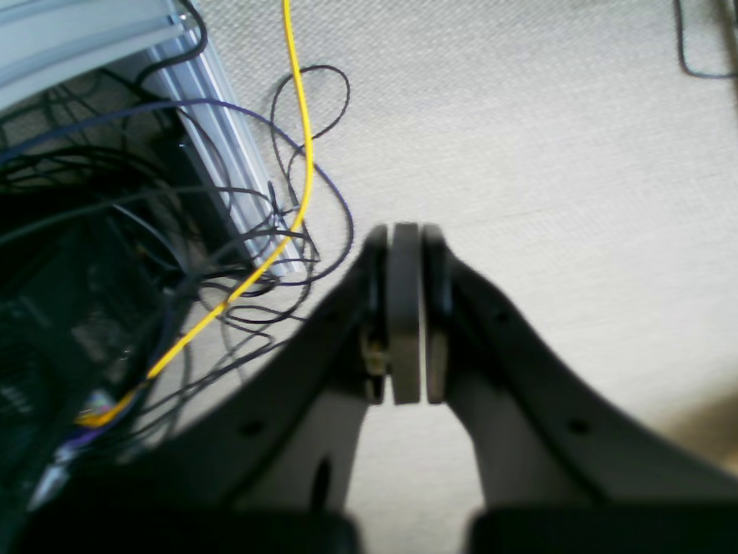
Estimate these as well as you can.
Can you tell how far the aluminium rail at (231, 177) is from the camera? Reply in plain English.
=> In camera coordinates, the aluminium rail at (231, 177) has a depth of 58.4 centimetres.
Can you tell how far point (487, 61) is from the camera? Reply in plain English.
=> In camera coordinates, point (487, 61) has a depth of 52.8 centimetres.
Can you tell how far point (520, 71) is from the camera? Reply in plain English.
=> In camera coordinates, point (520, 71) has a depth of 53.6 centimetres.
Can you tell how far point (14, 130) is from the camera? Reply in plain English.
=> In camera coordinates, point (14, 130) has a depth of 55.8 centimetres.
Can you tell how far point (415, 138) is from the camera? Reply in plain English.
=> In camera coordinates, point (415, 138) has a depth of 58.1 centimetres.
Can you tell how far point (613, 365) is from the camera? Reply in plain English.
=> In camera coordinates, point (613, 365) has a depth of 86.2 centimetres.
